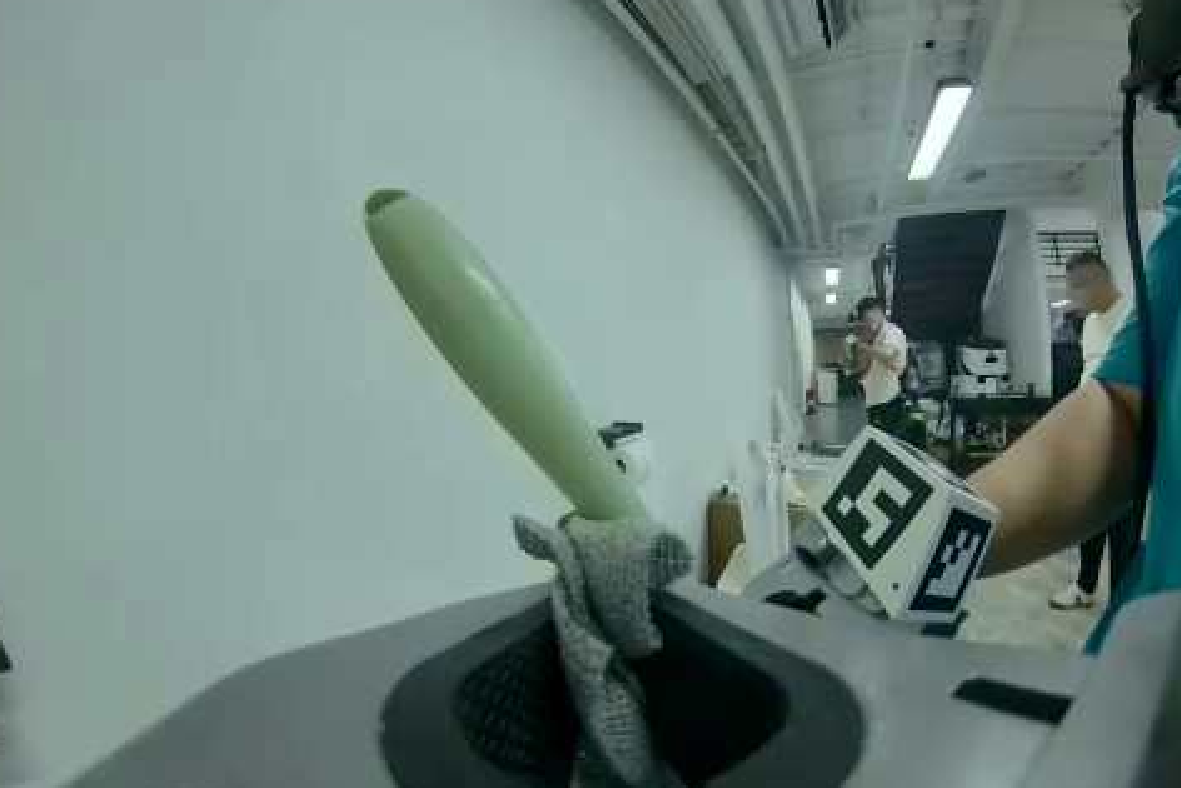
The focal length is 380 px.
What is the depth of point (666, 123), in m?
1.46
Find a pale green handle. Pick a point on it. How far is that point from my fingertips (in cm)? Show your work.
Where the fingertips would meet: at (631, 567), depth ≈ 11.0 cm
Pale green handle: at (451, 291), depth ≈ 8.2 cm
Ahead = object depth - fingertip depth = 8.2 - 11.0 = -2.8 cm
Right of the fingertips ≈ -4.3 cm
Down from the fingertips ≈ -7.7 cm
Straight-line distance = √(ahead² + right² + down²) = √((-2.8)² + (-4.3)² + (-7.7)²) = 9.3 cm
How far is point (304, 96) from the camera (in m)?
0.36
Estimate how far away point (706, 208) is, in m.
1.83
